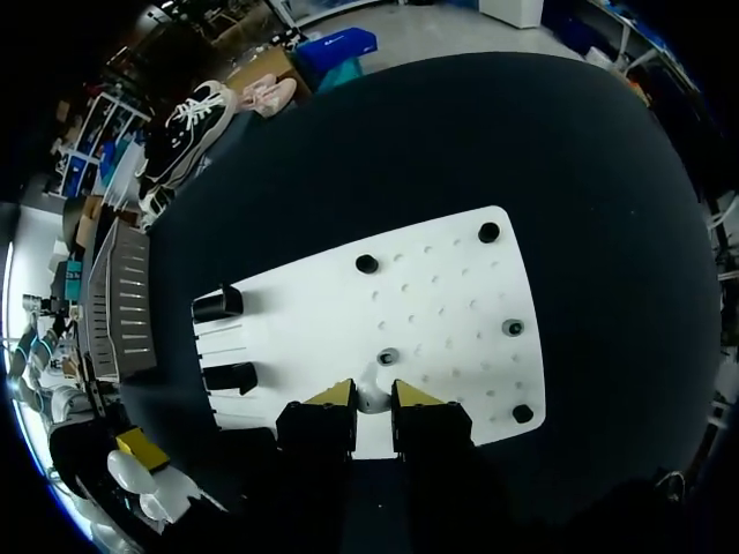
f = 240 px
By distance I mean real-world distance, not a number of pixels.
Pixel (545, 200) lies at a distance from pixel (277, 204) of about 9 inches.
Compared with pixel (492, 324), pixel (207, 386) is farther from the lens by 1 inch.
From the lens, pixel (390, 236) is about 6 inches away.
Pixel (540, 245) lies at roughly 5 inches from the camera.
